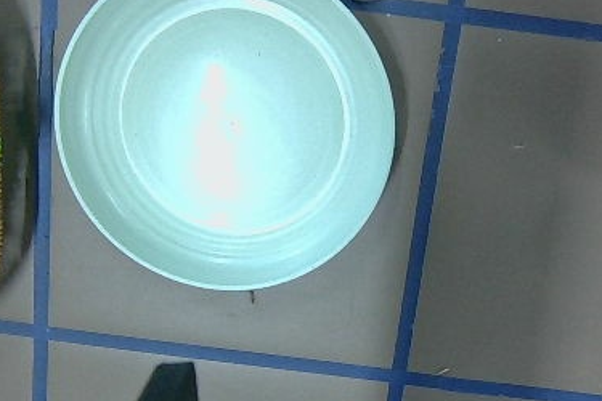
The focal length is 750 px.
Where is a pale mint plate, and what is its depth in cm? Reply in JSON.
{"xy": [223, 105], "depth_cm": 44.7}
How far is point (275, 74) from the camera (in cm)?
44.2
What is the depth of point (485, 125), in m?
0.45
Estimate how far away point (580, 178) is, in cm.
46.0
